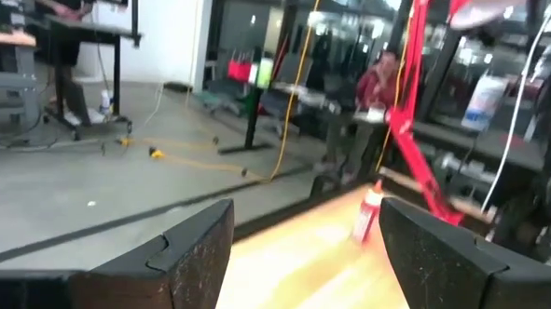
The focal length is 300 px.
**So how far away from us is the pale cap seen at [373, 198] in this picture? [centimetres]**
Approximately 53.7 cm

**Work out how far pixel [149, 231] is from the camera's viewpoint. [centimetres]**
Approximately 165.4 cm

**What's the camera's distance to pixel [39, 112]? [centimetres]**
Approximately 239.1 cm

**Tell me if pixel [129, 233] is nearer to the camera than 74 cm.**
No

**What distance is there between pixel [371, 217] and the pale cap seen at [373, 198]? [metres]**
Approximately 0.035 m

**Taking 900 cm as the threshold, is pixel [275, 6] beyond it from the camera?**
No

